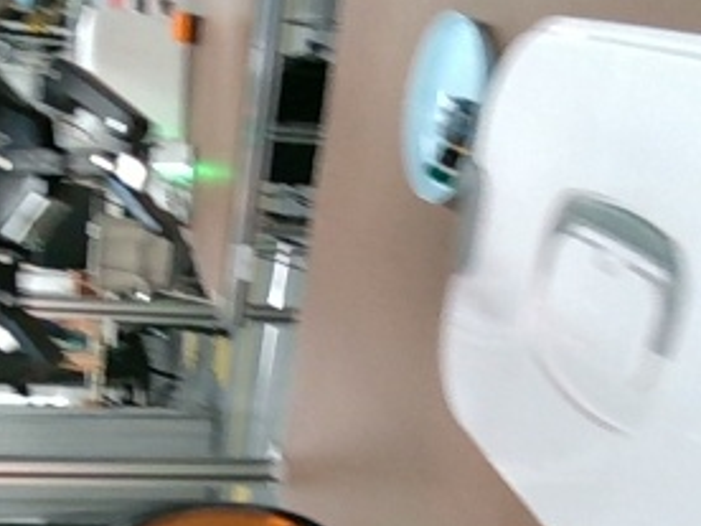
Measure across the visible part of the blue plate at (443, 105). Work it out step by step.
Actual size ≈ 18.0 cm
Edges: (418, 193), (468, 17)
Apparent size = √((468 - 418)² + (193 - 17)²) = 183 px
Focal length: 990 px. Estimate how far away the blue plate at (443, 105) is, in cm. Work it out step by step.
Distance from the camera = focal length · actual size / apparent size = 990 · 18.0 / 183 = 97.4 cm
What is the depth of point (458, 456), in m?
0.956
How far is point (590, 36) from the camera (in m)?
0.463
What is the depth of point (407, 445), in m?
1.093
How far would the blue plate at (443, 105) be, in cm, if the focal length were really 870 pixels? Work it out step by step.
Distance from the camera = focal length · actual size / apparent size = 870 · 18.0 / 183 = 85.6 cm
